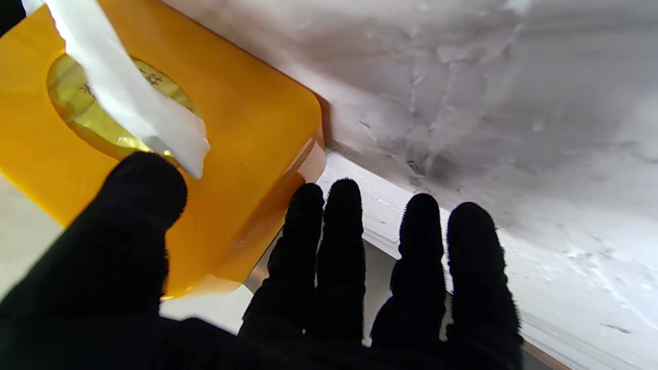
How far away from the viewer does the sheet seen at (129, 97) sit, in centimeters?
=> 9.7 centimeters
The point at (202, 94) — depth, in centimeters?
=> 12.6 centimeters
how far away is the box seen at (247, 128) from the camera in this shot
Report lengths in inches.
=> 4.9 inches
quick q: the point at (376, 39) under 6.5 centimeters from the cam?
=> No
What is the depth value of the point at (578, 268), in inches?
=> 4.9 inches
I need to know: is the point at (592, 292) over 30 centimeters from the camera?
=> No
